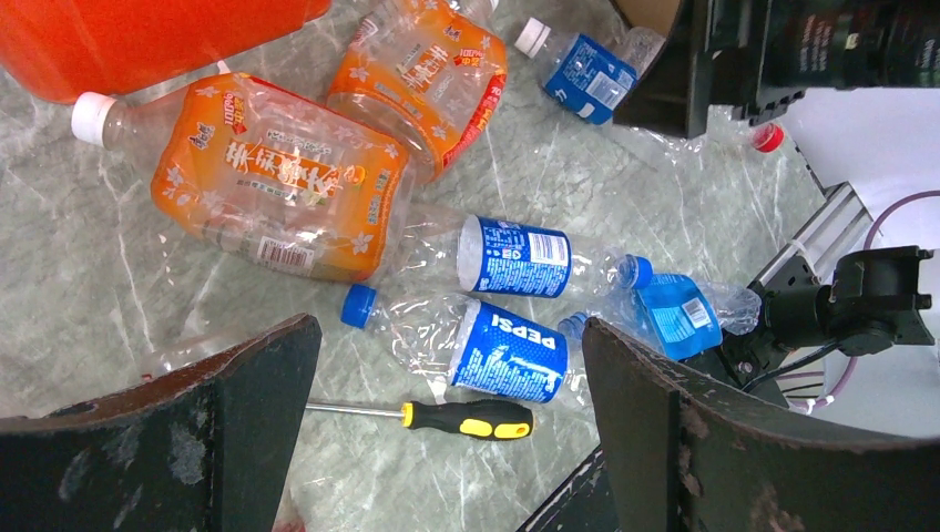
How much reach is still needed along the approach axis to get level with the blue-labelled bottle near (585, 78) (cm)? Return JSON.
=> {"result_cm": 33.9}
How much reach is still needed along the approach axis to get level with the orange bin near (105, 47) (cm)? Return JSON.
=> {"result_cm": 19.8}
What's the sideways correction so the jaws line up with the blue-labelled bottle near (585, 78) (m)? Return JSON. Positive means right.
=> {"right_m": 0.112}
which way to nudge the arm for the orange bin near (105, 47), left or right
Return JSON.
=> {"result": "left"}
